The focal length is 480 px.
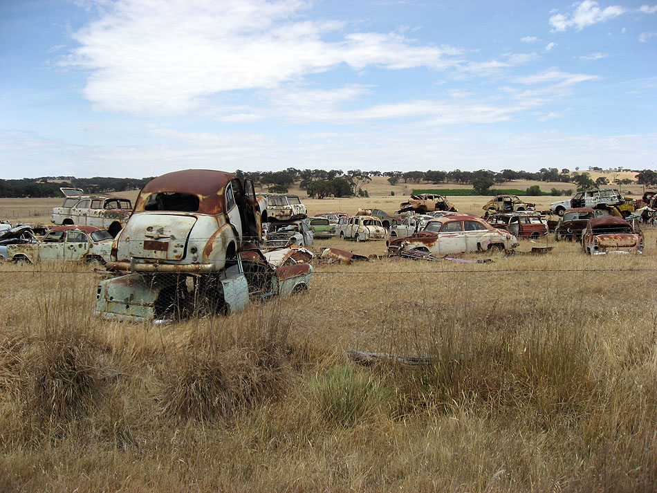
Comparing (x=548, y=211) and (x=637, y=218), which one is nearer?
(x=637, y=218)

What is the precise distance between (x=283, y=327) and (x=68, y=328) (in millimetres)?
2157

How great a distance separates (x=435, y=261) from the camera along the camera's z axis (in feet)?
46.8

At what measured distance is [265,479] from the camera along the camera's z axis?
3.37 m

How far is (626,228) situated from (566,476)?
50.2 feet

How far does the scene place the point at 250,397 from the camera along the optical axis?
451cm

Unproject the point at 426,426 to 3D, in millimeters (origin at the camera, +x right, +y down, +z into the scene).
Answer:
(857, 1581, 4164)

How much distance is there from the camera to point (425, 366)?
4.76 metres

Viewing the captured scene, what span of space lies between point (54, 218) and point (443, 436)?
2304cm

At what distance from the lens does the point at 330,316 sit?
7.58 m

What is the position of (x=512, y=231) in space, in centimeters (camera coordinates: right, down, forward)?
(873, -69, 2261)

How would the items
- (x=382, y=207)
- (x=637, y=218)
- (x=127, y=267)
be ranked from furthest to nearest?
1. (x=382, y=207)
2. (x=637, y=218)
3. (x=127, y=267)

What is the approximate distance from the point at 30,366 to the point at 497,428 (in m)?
4.38

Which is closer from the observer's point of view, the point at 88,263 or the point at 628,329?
the point at 628,329

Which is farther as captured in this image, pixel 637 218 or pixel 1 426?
pixel 637 218

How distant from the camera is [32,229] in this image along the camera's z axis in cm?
1792

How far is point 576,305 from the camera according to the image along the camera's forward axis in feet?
18.4

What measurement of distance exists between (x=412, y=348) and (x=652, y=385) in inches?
85.0

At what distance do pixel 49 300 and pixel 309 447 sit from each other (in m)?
3.41

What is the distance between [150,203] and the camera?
8.43 m

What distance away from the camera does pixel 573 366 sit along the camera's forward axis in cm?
450

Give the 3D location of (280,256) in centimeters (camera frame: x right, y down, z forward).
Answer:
(-115, 23, 1142)

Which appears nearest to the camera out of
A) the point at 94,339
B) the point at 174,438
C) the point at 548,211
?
the point at 174,438
